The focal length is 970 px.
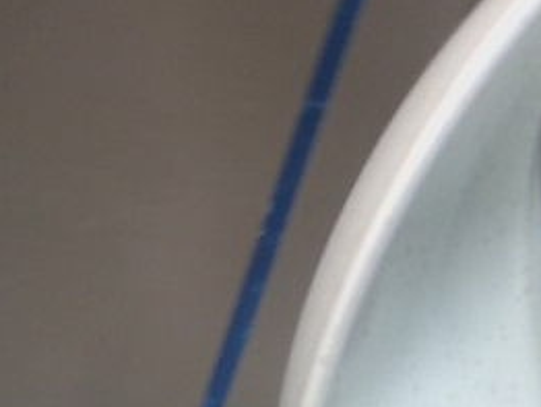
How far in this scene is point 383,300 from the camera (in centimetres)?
17.9

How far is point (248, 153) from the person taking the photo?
0.313m

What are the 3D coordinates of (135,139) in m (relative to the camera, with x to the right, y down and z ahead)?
(-0.041, -0.019, 0.290)

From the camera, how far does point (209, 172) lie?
1.009 feet

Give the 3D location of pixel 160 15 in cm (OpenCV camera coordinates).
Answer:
(-3.2, -5.4, 28.1)

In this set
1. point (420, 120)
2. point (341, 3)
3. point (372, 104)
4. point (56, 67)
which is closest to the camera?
point (420, 120)

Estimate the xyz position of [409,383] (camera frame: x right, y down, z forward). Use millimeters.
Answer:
(27, 36, 191)

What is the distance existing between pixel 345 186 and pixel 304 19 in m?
0.062

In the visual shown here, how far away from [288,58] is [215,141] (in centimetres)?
3.5

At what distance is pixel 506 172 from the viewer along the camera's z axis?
0.603 ft

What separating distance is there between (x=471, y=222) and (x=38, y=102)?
0.138 metres

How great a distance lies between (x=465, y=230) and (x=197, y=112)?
13.3 centimetres

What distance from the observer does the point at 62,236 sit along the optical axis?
0.288 meters

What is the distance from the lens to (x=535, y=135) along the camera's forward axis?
184mm

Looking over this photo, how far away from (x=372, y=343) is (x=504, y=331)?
0.112 ft

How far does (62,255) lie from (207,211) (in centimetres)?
5.0

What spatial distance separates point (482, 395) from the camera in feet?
0.667

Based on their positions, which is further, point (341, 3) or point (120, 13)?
point (341, 3)

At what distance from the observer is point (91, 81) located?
0.907ft

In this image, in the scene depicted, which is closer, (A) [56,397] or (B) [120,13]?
(B) [120,13]

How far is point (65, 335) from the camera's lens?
0.982ft

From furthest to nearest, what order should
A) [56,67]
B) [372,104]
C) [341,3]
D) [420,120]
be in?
[372,104], [341,3], [56,67], [420,120]

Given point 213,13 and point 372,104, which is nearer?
point 213,13
